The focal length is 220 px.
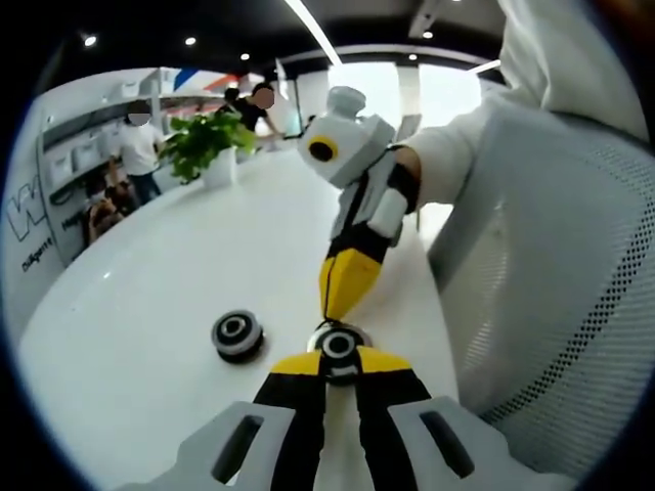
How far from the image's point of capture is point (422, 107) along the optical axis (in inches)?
150.27

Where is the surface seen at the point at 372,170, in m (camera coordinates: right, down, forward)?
(0.032, -0.070, 0.176)

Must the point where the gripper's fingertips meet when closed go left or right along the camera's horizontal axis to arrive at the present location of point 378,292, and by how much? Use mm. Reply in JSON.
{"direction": "right", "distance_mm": 36}

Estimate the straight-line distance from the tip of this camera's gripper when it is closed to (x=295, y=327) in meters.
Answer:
0.062

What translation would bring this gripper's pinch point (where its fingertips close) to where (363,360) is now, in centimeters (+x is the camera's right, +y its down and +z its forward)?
(1.1, -0.3, -1.6)

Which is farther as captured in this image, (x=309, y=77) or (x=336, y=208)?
(x=309, y=77)

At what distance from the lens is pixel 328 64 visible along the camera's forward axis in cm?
361.6

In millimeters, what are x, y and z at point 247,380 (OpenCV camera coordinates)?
(-62, 92, 126)

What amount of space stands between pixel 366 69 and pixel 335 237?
5.315 meters

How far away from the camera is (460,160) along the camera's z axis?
0.189m

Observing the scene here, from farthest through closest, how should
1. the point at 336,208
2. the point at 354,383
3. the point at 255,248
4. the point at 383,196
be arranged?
the point at 336,208 → the point at 255,248 → the point at 383,196 → the point at 354,383

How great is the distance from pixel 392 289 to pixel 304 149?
151 mm

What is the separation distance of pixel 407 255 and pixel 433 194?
0.073m

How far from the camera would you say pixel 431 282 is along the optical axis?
0.635 ft

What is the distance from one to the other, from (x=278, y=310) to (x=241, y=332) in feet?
0.158

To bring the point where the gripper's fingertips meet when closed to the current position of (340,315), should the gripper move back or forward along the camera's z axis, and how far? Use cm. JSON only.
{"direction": "forward", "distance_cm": 2.5}

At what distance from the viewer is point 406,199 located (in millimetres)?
152

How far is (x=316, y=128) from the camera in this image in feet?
0.535

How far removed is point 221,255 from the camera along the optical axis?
275mm

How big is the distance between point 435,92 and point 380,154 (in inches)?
207.67

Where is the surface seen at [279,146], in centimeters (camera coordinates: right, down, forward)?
(-48.3, -92.1, 172.0)

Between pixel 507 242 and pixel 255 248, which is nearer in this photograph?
pixel 507 242

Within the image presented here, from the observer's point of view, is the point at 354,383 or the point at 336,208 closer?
the point at 354,383

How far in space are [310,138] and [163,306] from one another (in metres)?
0.244

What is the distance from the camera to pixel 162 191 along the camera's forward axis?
93.4 cm

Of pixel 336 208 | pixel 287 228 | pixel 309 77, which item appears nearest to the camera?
pixel 287 228

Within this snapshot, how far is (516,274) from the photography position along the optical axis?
0.124 meters
